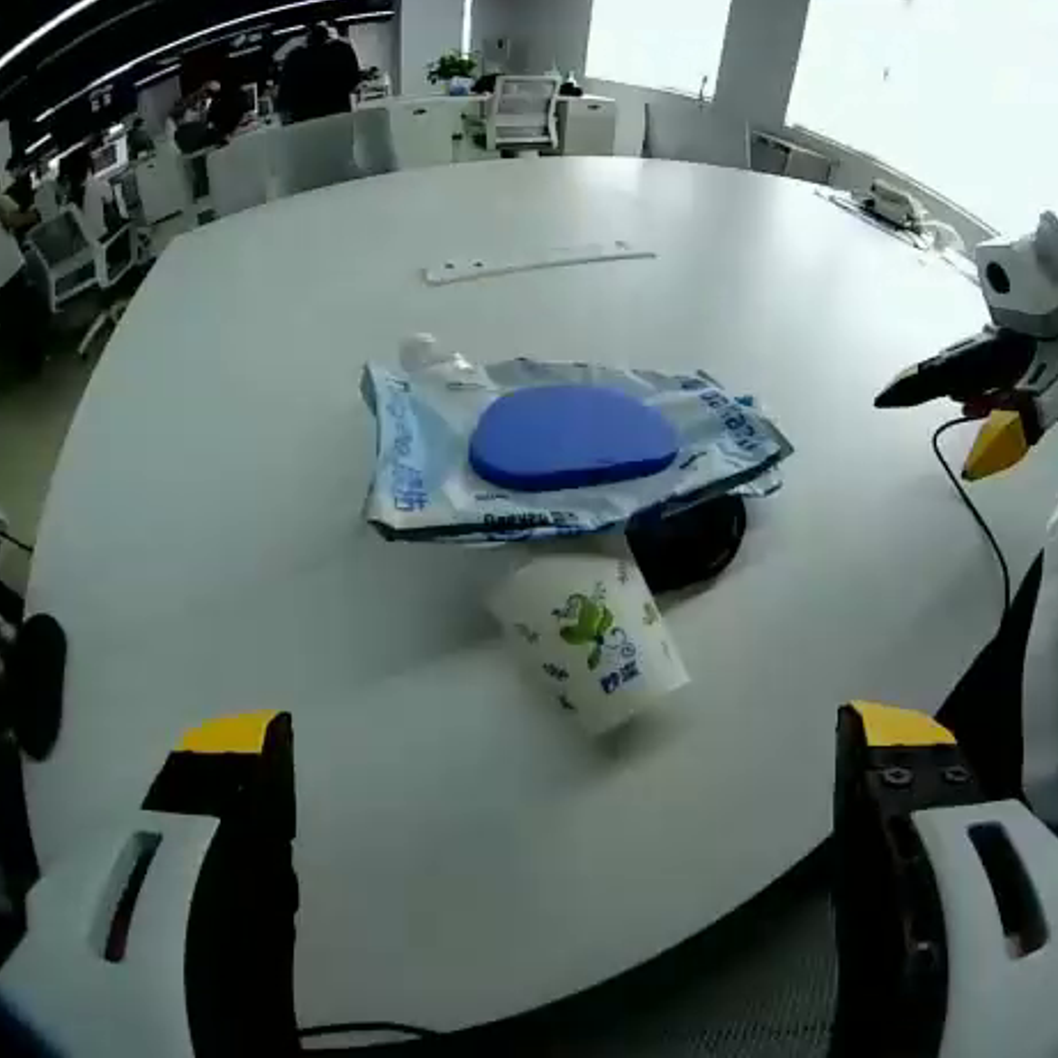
### How wide does the hand have to open to take the white paper cup? Give it in meters. Roughly is fine.
I'd put it at 0.06 m.

### What distance separates the white paper cup from the camera? Give it in meters. Roughly is fine.
Close to 0.20 m.

